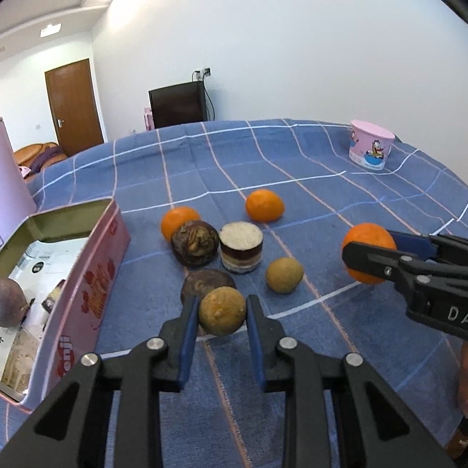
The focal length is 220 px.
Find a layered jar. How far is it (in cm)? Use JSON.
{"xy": [241, 252], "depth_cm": 15.9}
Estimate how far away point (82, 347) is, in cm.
11.5
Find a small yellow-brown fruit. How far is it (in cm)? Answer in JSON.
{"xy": [223, 310], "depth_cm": 10.6}
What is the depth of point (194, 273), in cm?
14.8
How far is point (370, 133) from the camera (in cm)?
30.9
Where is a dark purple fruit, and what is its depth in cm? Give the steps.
Pixel: (205, 284)
Opposite edges: (181, 289), (231, 277)
Span in the image = √((231 - 181)² + (289 - 277)²) = 51 px
Actual span ≈ 3.5 cm
Distance = focal length · actual span / span in the image = 220 · 3.5 / 51 = 15.1 cm
